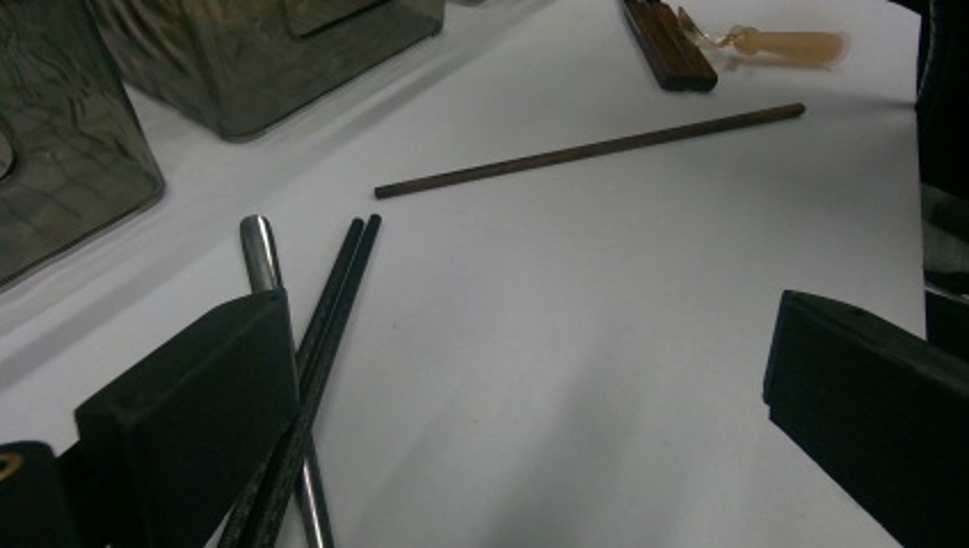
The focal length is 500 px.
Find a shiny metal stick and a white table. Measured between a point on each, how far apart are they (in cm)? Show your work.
Shiny metal stick: pixel (261, 254), depth ~ 16.7 cm
White table: pixel (549, 300), depth ~ 17.2 cm
Gap in the image plane ~ 9.9 cm
Depth gap = 17.2 - 16.7 = 0.5 cm
Straight-line distance = sqrt(gap in the image plane**2 + depth gap**2) = sqrt(9.9**2 + 0.5**2) = 9.9 cm
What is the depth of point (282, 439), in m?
0.13
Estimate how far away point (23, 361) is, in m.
0.13
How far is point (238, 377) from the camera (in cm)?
7.1
